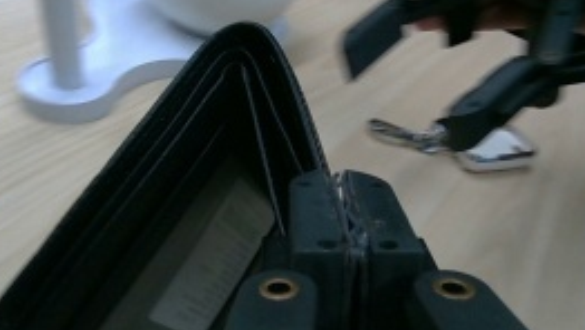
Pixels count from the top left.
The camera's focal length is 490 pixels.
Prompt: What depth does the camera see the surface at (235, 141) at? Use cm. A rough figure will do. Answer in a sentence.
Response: The distance from the camera to the surface at (235, 141) is 15cm.

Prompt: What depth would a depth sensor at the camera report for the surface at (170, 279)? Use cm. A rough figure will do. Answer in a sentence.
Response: The distance from the camera to the surface at (170, 279) is 15cm.

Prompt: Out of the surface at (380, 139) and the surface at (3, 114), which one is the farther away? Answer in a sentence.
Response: Between the surface at (380, 139) and the surface at (3, 114), the greater distance from the camera belongs to the surface at (380, 139).

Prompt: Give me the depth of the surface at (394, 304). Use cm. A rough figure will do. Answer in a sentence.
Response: The distance from the camera to the surface at (394, 304) is 8cm.

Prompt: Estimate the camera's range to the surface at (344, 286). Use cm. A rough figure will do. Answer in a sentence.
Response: Looking through the camera, the surface at (344, 286) is about 8cm away.

